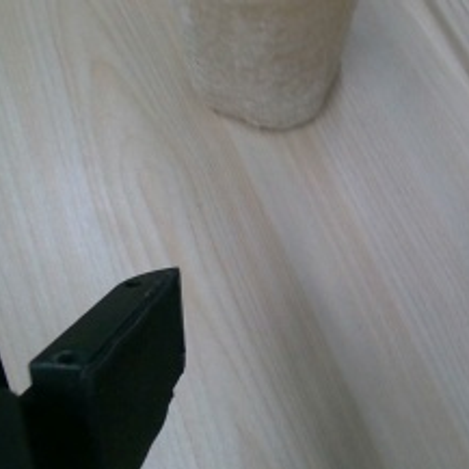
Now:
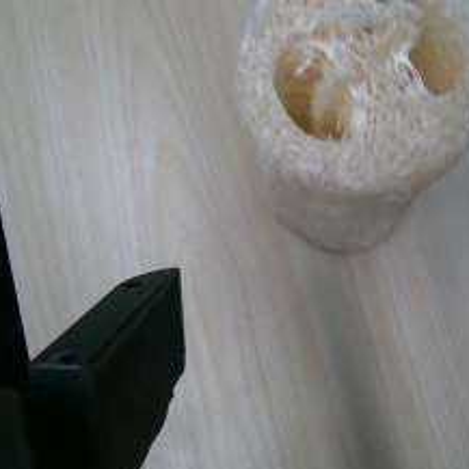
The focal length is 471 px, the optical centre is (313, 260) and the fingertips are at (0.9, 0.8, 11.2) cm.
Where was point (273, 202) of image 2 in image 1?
[204, 77]
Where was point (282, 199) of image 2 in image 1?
[210, 67]
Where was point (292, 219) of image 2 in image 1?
[225, 93]
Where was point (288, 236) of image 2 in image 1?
[226, 123]
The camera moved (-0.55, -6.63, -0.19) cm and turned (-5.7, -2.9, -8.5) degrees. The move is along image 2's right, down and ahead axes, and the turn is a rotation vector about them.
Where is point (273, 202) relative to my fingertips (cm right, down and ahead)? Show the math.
Same point in image 1: (204, 77)
Lens distortion: small
With the camera's turn undone = (204, 77) rotated by (5.7, 2.9, 8.5) degrees = (257, 10)
Parallax in y = 10 - 202 = -192 px
Pixels from centre = 10 - 260 = -250 px
Depth = (focal length * move down - pixels from centre * move ahead) / parallax = (471 * (-6.63) - (-250) * (-0.19)) / (-192) = (-3122.73 - 47.5) / (-192) = -3170.23 / (-192) = 16.5 cm
Right of the camera = (x - centre x) * depth / focal length = (273 - 313) * 16.5 / 471 = -1.4 cm
Down from the camera = (y - centre y) * depth / focal length = (202 - 260) * 16.5 / 471 = -2.0 cm
Offset = (right, down, depth) - fingertips = (-1.4, -2.0, 16.5) - (0.9, 0.8, 11.2) = (-2.3, -2.8, 5.3) cm
If I closed now, would that point be between the fingertips? no
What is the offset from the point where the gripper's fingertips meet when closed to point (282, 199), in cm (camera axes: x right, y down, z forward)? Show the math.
Same point in image 1: (210, 67)
Lens distortion: small
With the camera's turn undone = (210, 67) rotated by (5.7, 2.9, 8.5) degrees = (265, 0)
Parallax in y = 0 - 199 = -199 px
Pixels from centre = 0 - 260 = -260 px
Depth = (focal length * move down - pixels from centre * move ahead) / parallax = (471 * (-6.63) - (-260) * (-0.19)) / (-199) = (-3122.73 - 49.4) / (-199) = -3172.13 / (-199) = 15.9 cm
Right of the camera = (x - centre x) * depth / focal length = (282 - 313) * 15.9 / 471 = -1.0 cm
Down from the camera = (y - centre y) * depth / focal length = (199 - 260) * 15.9 / 471 = -2.1 cm
Offset = (right, down, depth) - fingertips = (-1.0, -2.1, 15.9) - (0.9, 0.8, 11.2) = (-1.9, -2.9, 4.7) cm
If I closed now, would that point be between the fingertips? no
